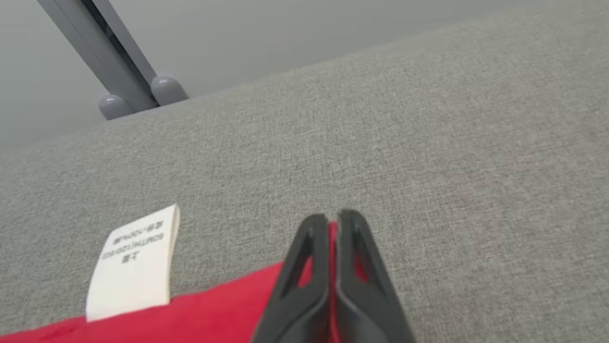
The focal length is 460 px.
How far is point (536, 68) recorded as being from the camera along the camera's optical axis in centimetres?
23.3

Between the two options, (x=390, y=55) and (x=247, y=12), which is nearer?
(x=390, y=55)

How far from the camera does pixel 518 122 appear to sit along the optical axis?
206 millimetres

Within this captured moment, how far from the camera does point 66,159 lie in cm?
31.5

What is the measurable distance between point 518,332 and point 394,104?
13.8cm

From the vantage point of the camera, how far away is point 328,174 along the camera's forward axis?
8.52 inches

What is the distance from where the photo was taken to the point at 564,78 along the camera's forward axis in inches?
8.74

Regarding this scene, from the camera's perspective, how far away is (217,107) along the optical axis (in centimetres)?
30.7

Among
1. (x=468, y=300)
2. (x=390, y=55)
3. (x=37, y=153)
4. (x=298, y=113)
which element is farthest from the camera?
(x=37, y=153)

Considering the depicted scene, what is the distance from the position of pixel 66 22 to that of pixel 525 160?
1.844 feet

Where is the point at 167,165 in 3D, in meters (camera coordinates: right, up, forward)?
(-0.078, 0.003, 0.264)

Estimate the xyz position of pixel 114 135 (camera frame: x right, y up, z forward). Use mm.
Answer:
(-131, 25, 322)

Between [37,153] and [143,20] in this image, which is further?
[143,20]

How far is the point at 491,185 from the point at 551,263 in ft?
0.136

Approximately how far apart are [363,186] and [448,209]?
0.040 metres

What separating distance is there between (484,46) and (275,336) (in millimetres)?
245

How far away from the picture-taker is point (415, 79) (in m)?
0.259

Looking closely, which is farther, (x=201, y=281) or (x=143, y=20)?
(x=143, y=20)

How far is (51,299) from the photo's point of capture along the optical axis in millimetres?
209

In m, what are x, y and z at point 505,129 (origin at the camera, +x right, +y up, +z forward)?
(0.092, 0.019, 0.205)

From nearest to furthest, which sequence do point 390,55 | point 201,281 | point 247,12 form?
point 201,281 → point 390,55 → point 247,12

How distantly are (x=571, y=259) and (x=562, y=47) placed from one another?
142mm

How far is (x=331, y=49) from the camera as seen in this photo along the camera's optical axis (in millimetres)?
588
